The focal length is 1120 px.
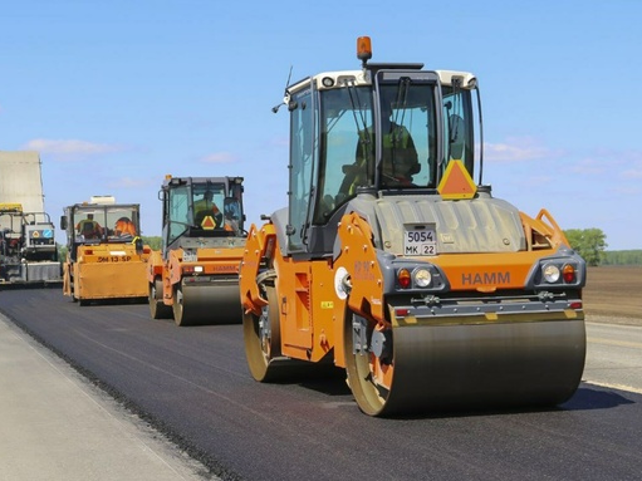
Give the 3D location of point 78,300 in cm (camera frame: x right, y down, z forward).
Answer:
(-646, 161, 2967)

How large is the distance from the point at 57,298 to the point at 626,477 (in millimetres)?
28417

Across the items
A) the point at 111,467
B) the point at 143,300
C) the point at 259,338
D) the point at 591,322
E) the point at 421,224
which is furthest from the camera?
the point at 143,300

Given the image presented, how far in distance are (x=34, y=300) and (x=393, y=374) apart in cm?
2545

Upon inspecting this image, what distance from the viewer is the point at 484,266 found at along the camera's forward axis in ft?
26.9

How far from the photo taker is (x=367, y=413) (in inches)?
347

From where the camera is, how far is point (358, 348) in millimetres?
8814

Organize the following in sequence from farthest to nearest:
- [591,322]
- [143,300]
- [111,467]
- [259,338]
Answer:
[143,300] → [591,322] → [259,338] → [111,467]

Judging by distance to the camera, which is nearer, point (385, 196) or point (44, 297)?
point (385, 196)

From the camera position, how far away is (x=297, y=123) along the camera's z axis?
10.5 m

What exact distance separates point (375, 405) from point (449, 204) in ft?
5.61

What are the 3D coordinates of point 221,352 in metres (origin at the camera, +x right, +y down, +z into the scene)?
(-1.33, 1.49, 14.90)

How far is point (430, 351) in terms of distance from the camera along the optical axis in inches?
315

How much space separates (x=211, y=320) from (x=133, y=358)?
617 centimetres

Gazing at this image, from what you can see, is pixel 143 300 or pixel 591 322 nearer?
pixel 591 322

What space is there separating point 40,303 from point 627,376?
21.9 metres

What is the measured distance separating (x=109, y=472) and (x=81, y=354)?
26.7ft

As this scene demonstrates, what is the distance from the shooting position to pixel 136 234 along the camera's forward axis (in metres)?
30.1

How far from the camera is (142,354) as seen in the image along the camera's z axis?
581 inches

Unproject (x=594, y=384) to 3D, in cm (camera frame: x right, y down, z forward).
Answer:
(258, 136, 1062)

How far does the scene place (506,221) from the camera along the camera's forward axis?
28.9 feet

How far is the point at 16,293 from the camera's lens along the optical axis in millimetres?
38077

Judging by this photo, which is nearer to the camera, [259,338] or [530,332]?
[530,332]
